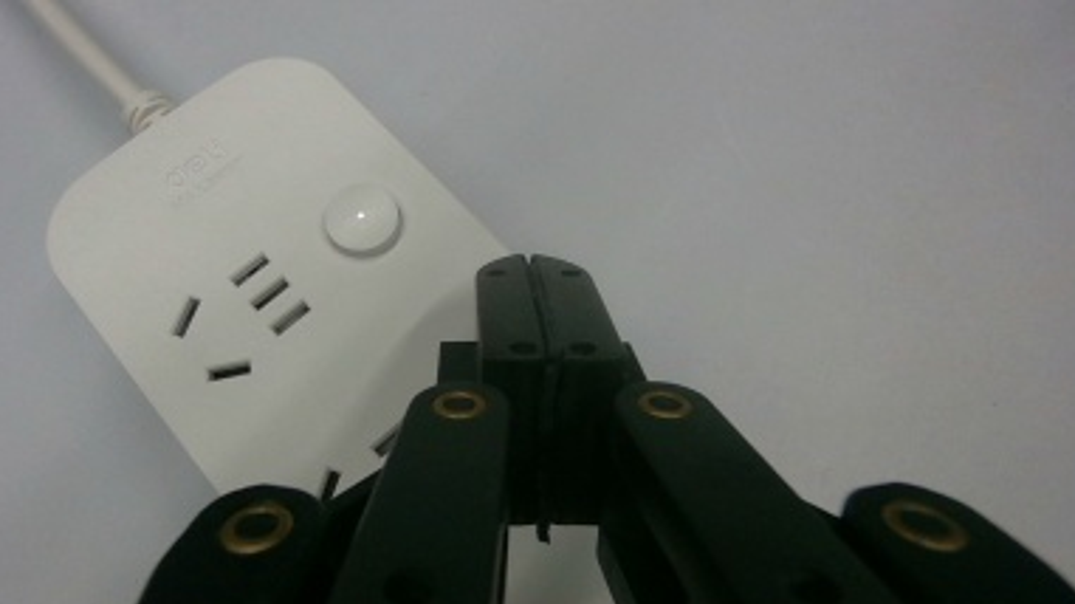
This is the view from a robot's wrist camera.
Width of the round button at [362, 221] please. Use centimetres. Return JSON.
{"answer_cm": 1.5}

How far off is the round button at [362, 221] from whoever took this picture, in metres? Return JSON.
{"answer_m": 0.115}

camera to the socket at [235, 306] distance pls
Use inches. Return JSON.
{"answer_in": 4.4}

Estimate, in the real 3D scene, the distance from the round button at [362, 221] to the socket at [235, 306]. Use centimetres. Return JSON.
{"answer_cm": 2.8}

